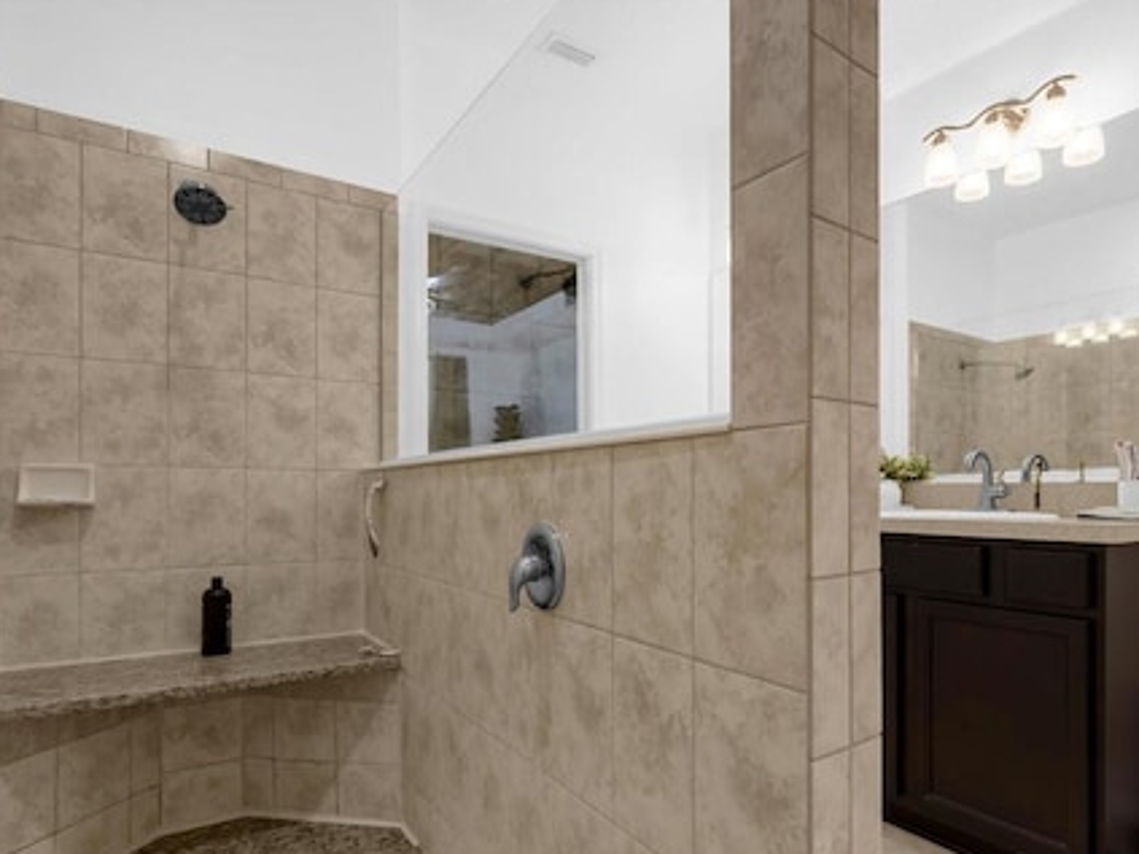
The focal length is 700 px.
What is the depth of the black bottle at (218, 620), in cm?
203.1
